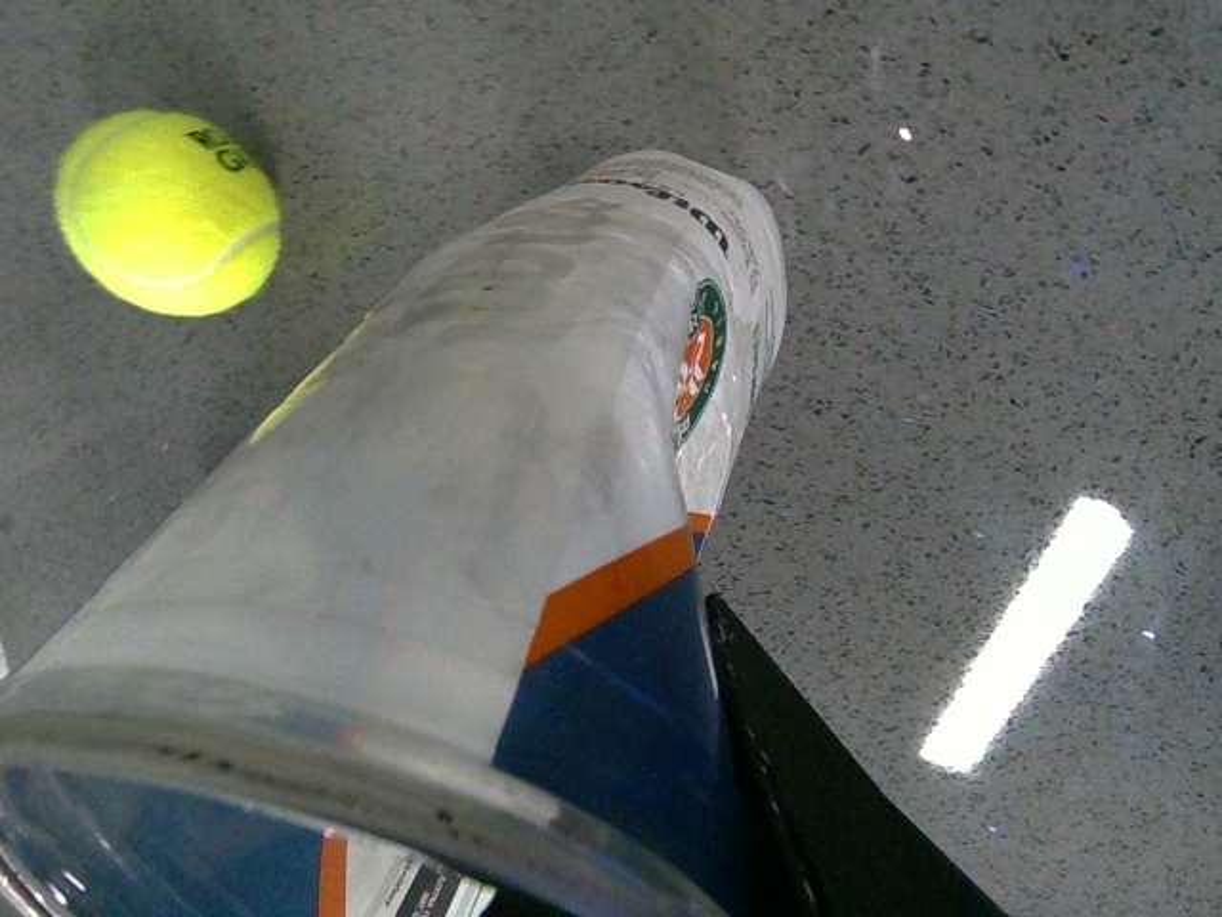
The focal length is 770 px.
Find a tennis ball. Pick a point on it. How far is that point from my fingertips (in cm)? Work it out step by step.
Where the fingertips would meet: at (676, 630), depth ≈ 10.2 cm
Tennis ball: at (167, 211), depth ≈ 24.4 cm
Ahead = object depth - fingertip depth = 24.4 - 10.2 = 14.2 cm
Right of the fingertips ≈ -15.2 cm
Down from the fingertips ≈ -10.5 cm
Total distance = sqrt(ahead^2 + right^2 + down^2) = sqrt(14.2^2 + (-15.2)^2 + (-10.5)^2) = 23.3 cm
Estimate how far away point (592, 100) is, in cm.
24.7
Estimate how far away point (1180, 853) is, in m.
0.308
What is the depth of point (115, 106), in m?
0.291
